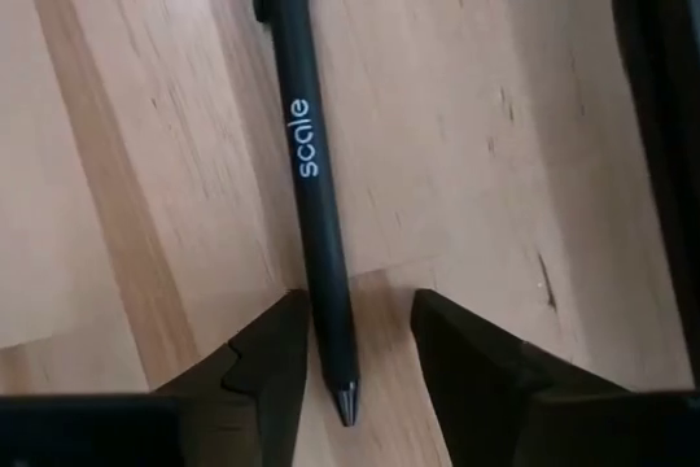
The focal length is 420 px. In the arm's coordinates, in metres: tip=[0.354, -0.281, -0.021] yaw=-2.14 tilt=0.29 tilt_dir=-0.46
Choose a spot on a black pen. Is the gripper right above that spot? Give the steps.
Black pen: pixel (315, 213)
Where the gripper would land: (370, 305)
Error right in the image ≈ -0.013 m
Error up in the image ≈ 0.025 m
Image right, in the arm's axes = (cos(yaw), sin(yaw)) = (cos(-2.14), sin(-2.14)) = (-0.539, -0.842)
Image up, in the arm's axes = (-sin(yaw), cos(yaw)) = (0.842, -0.539)
Move = error right × image right + error up × image up = -0.013 × (-0.539, -0.842) + 0.025 × (0.842, -0.539) = (0.028, -0.003) m
Target = tip + move = (0.354, -0.281) + (0.028, -0.003) = (0.382, -0.284) m
Distance to move = √(0.028² + (-0.003)²) = 0.028 m
Lined up (within 0.02 m)? 0.028 ≥ 0.02, so no
